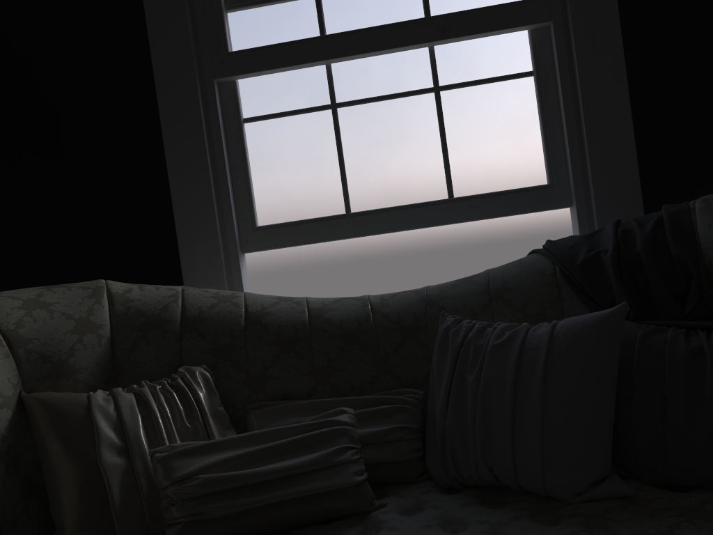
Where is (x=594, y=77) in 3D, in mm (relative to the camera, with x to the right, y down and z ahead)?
(909, -771, 2354)

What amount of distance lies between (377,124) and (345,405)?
4.13ft

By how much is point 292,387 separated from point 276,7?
1573 mm

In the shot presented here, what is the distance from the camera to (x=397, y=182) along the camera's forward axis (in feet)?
8.38

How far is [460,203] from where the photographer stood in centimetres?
250

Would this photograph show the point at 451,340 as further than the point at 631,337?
Yes

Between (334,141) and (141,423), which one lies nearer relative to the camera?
(141,423)

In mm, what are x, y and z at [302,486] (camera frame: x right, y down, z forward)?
(-128, 490, 1465)

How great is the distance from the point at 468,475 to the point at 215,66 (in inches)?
74.1

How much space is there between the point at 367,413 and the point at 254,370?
0.41 meters

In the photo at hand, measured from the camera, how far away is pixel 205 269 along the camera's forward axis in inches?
99.8

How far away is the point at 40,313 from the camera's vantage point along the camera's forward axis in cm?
181

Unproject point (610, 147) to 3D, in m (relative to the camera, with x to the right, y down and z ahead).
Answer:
(0.97, -0.51, 2.36)

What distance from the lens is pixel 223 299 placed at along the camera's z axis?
2.07 meters

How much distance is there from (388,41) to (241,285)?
3.77ft

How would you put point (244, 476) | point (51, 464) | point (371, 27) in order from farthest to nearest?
point (371, 27)
point (51, 464)
point (244, 476)

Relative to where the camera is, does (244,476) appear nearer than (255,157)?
Yes

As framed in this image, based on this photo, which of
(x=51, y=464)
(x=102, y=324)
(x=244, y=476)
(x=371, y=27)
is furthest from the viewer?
(x=371, y=27)

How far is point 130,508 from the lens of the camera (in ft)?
4.98

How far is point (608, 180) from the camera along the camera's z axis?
2.36m

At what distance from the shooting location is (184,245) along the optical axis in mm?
2539

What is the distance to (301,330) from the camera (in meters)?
1.98

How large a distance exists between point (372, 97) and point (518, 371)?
56.6 inches
